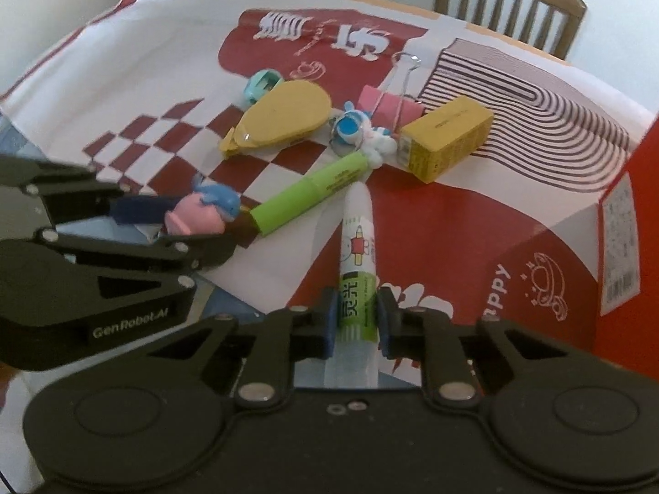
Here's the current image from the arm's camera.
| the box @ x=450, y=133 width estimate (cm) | 4.0 |
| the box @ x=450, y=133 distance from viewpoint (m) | 0.213 |
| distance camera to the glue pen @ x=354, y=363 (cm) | 12.0 |
